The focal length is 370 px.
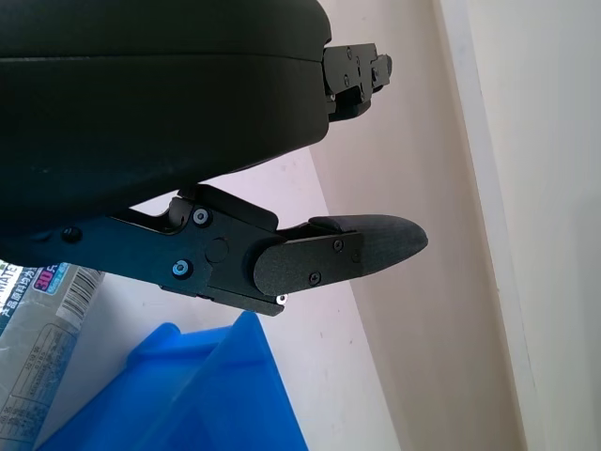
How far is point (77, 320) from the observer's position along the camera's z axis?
11.8 cm

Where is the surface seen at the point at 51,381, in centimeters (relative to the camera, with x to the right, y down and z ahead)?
(-7.1, 4.5, 10.4)

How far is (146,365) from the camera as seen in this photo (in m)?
0.205

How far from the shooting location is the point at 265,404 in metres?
0.227

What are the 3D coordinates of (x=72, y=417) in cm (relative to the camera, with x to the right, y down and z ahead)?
(-11.2, 9.7, 18.0)

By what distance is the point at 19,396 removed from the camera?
0.304ft

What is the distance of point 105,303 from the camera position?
0.668 feet

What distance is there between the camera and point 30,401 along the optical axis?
0.095 meters

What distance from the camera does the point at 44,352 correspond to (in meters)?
0.101

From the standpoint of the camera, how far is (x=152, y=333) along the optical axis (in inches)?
9.04

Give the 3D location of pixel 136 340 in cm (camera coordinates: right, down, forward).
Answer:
(-9.8, 7.1, 22.0)

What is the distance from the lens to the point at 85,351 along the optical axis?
191mm
